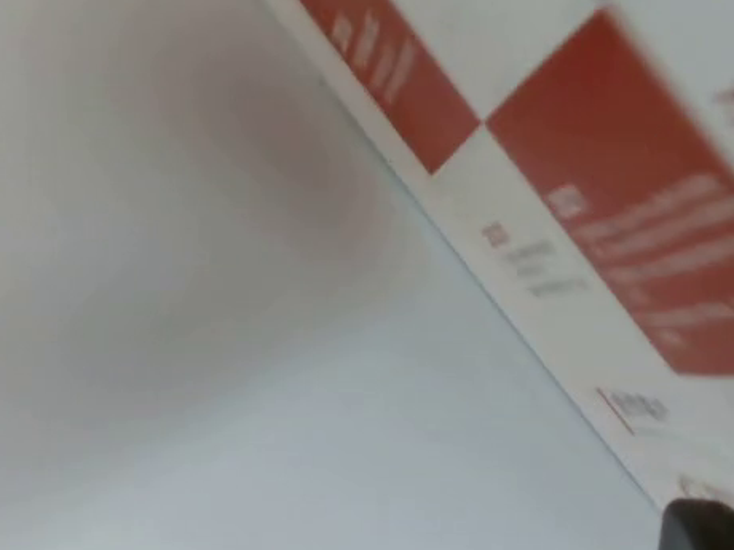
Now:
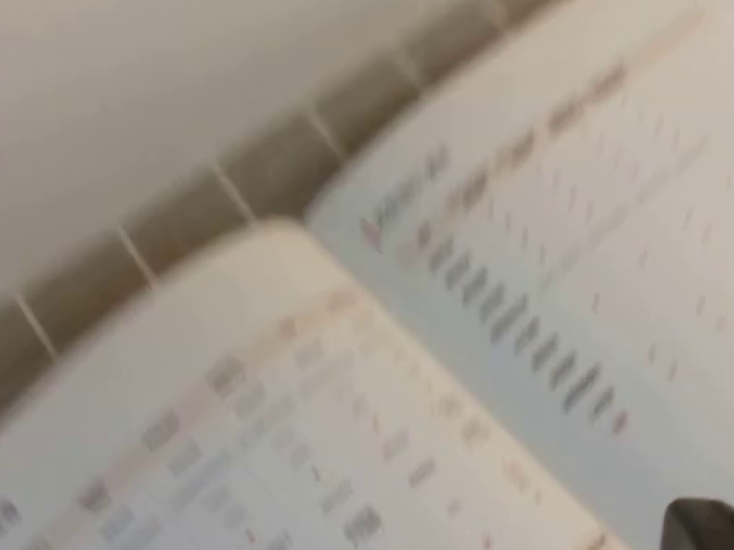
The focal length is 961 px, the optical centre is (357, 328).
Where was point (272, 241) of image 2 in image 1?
out of view
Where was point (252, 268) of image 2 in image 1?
out of view
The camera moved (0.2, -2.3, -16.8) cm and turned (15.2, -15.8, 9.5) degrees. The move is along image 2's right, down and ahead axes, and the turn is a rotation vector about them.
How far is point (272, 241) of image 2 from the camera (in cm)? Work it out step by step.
Match in image 1: out of view, so can't triangulate
Depth ≈ 40.3 cm
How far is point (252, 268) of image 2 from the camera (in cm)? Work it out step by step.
Match in image 1: out of view, so can't triangulate
Depth ≈ 39.2 cm
